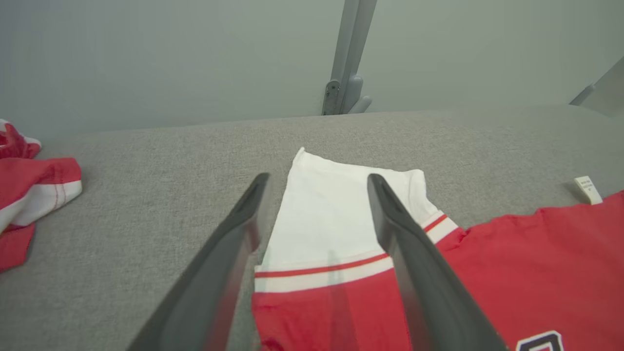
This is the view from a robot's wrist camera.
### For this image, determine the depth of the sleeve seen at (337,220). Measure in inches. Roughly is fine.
8 inches

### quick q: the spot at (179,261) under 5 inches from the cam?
no

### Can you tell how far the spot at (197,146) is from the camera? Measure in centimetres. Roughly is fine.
23 centimetres

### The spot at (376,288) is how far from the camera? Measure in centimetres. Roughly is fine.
16 centimetres

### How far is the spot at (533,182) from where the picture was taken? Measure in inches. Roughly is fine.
9 inches

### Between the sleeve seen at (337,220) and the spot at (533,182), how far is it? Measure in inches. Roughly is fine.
9 inches

